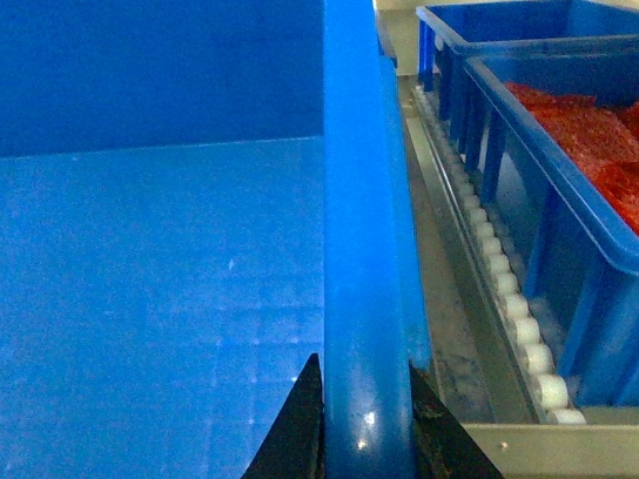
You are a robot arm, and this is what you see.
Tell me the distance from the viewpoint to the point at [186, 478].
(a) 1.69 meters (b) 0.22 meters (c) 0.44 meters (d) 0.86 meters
(b) 0.22 meters
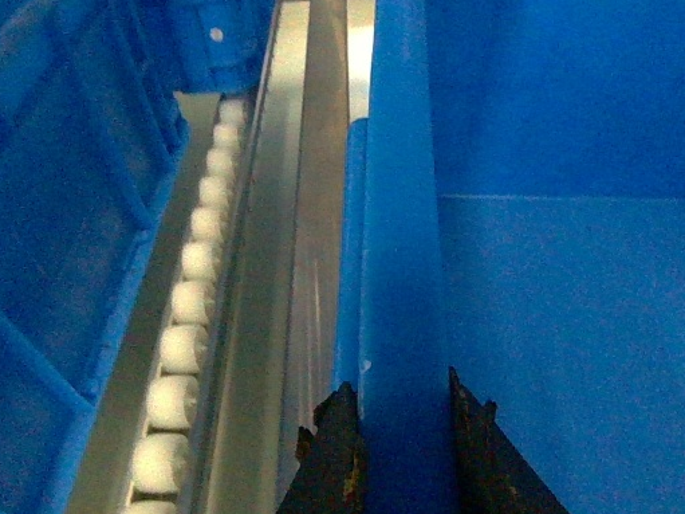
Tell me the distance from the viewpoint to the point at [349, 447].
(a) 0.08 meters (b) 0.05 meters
(a) 0.08 meters
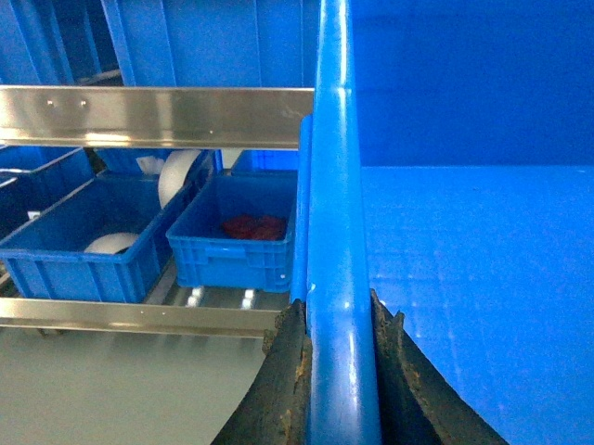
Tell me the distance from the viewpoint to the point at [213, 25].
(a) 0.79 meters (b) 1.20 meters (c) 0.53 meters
(c) 0.53 meters
